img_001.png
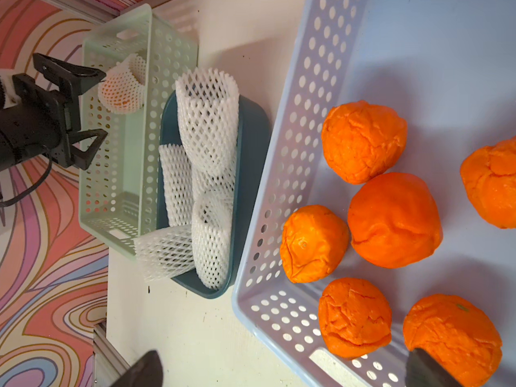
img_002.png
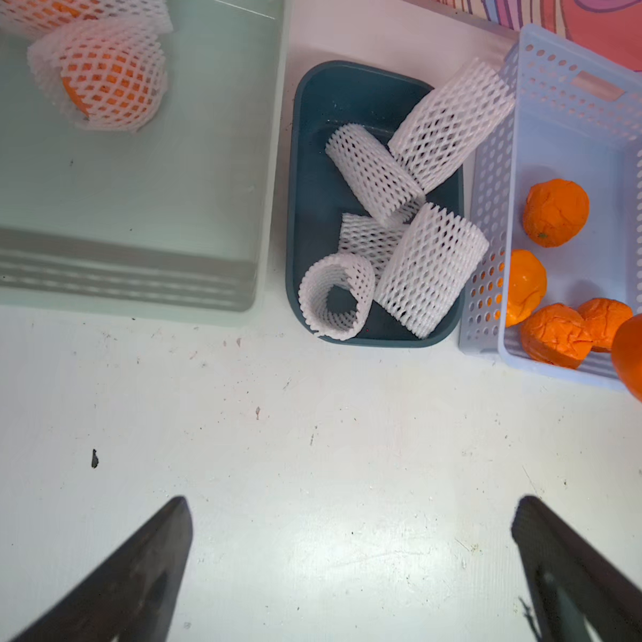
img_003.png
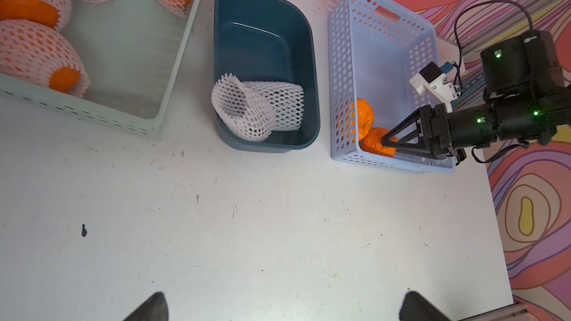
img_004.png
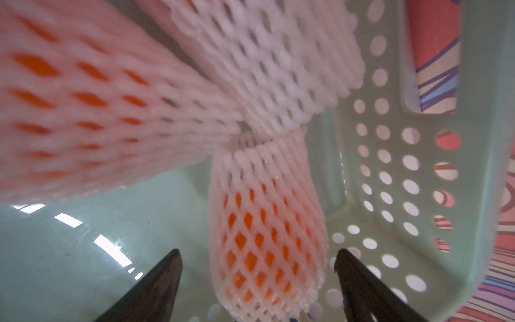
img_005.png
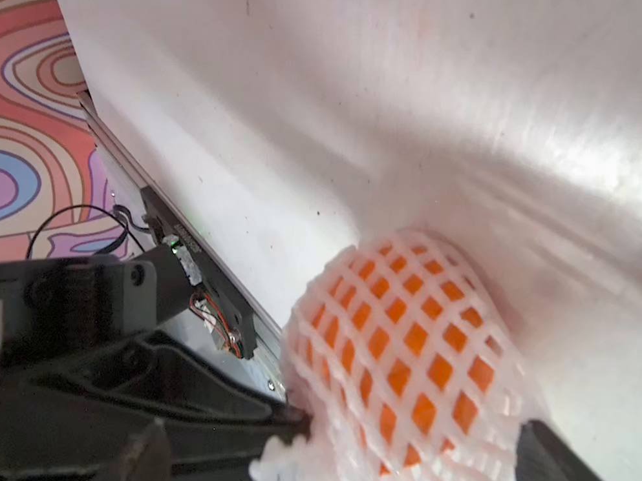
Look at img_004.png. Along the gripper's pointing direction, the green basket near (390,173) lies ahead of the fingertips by 0.036 m.
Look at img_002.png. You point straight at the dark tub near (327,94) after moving 0.024 m left and 0.110 m up.
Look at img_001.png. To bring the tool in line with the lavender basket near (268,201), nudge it left.
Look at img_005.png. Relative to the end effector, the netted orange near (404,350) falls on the right.
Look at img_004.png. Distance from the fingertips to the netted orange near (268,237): 0.028 m.
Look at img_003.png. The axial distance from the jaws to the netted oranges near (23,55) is 0.190 m.
